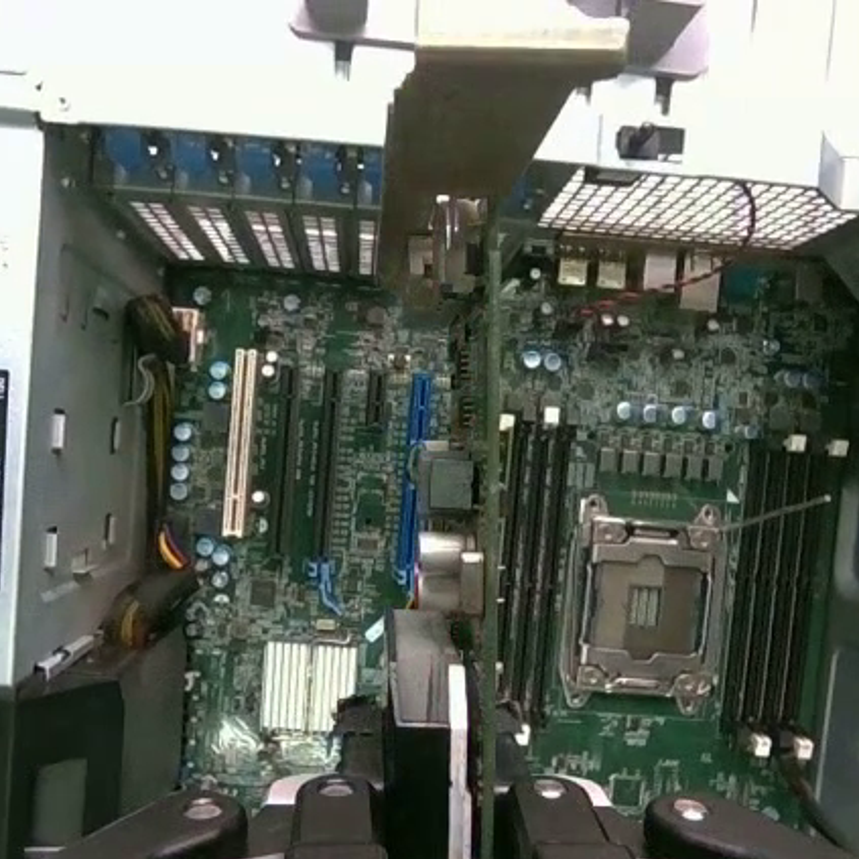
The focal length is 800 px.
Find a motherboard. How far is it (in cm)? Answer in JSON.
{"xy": [673, 447], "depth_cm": 37.9}
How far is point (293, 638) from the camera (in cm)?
37.8
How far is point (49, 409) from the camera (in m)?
0.25
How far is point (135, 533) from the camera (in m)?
0.35
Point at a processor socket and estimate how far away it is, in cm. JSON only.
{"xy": [646, 579], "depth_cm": 37.9}
